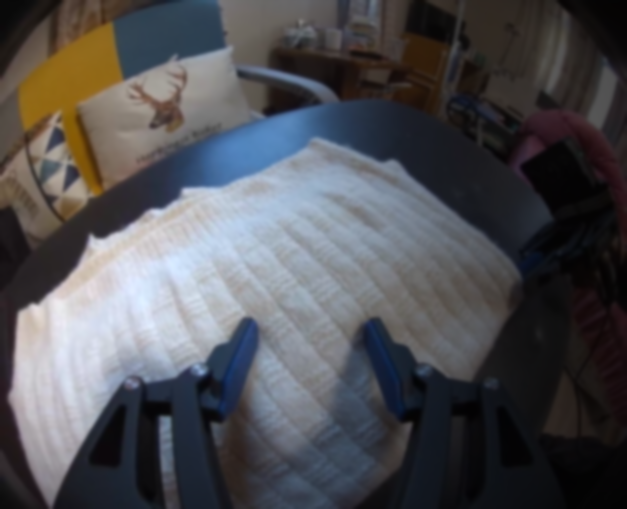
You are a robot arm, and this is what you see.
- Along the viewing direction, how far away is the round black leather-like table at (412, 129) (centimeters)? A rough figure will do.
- ~34 centimetres
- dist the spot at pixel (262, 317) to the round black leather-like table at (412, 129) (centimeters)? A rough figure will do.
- ~38 centimetres
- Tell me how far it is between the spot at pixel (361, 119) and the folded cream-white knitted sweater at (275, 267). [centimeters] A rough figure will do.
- ~31 centimetres
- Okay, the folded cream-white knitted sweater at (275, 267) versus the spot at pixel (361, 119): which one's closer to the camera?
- the folded cream-white knitted sweater at (275, 267)
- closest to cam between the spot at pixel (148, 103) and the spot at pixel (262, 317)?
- the spot at pixel (262, 317)
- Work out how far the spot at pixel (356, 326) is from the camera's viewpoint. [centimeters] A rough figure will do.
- ~14 centimetres
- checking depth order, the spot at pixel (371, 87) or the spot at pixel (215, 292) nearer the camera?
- the spot at pixel (215, 292)
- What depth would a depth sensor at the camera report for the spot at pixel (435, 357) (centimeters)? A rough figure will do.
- ~13 centimetres
